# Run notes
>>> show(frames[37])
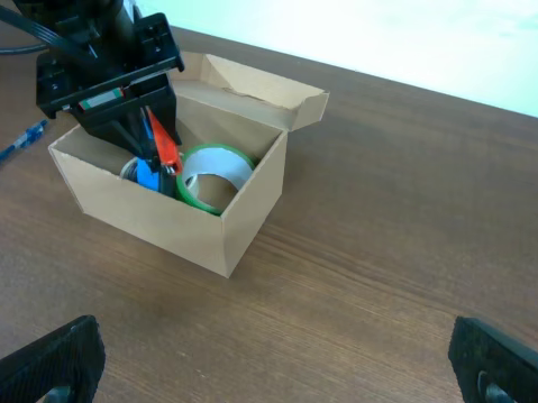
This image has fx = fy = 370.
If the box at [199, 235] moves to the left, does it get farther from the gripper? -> Yes.
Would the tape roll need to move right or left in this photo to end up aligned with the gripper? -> Right.
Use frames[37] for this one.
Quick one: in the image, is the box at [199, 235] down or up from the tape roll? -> Down.
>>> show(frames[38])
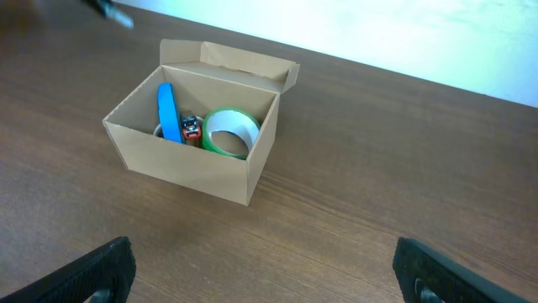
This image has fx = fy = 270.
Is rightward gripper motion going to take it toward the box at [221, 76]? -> No.
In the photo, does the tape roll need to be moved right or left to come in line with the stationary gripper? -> Right.
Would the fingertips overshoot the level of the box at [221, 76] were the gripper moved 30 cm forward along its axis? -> No.
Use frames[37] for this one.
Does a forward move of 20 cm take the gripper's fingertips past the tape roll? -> No.
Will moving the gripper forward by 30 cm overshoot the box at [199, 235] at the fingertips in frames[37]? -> Yes.
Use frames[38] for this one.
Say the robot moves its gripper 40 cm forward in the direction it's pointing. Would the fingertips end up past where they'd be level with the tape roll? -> Yes.
